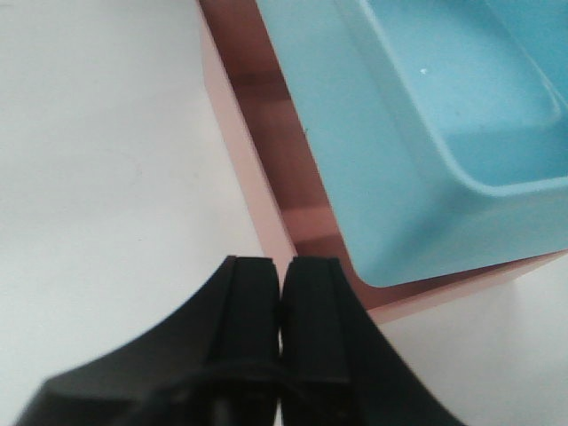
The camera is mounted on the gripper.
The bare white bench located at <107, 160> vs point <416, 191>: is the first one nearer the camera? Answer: No.
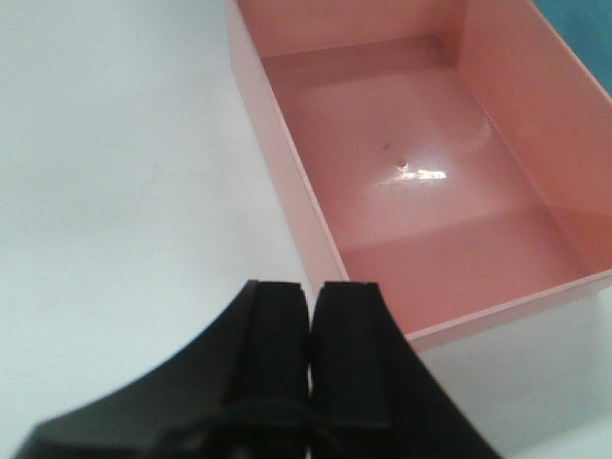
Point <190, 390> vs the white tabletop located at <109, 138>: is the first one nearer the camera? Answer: Yes.
